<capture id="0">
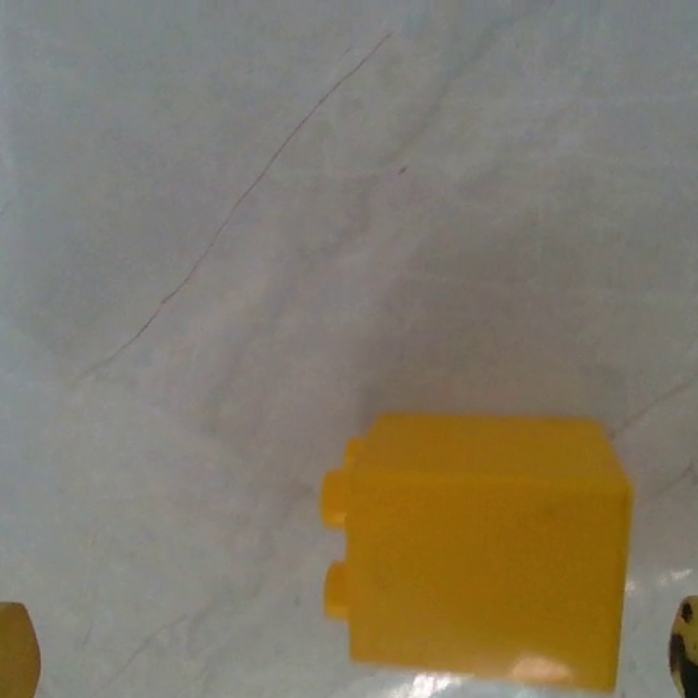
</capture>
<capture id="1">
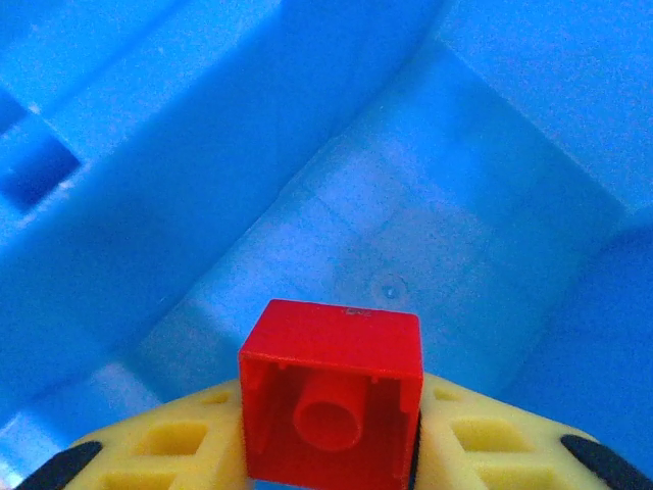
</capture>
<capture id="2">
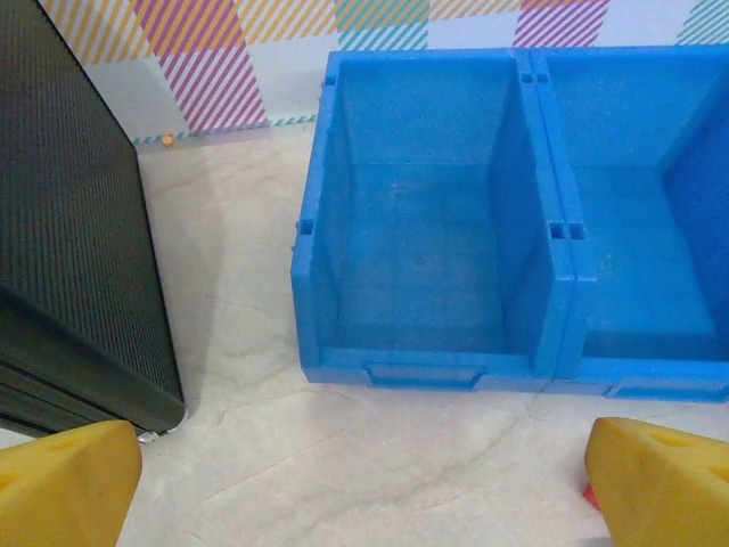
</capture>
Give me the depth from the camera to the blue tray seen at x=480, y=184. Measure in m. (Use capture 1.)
0.183
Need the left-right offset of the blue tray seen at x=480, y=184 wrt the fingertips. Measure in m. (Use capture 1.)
right 0.070
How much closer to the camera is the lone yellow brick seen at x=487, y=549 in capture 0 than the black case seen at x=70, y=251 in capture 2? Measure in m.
0.137
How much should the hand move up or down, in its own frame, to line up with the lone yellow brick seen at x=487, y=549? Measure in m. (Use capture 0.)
up 0.014
